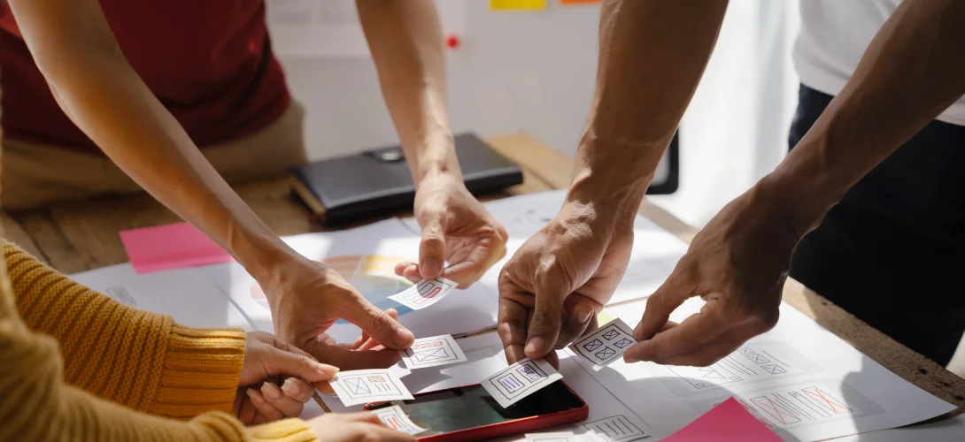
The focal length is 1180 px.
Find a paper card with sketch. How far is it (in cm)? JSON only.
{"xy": [368, 387], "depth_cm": 67.4}
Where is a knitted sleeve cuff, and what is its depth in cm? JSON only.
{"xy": [200, 372], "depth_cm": 65.6}
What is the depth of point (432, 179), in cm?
90.8
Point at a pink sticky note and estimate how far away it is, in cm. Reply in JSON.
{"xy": [170, 247], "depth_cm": 89.9}
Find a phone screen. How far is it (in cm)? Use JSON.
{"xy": [480, 408], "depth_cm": 66.6}
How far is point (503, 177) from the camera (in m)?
1.022
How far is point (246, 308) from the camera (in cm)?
80.7
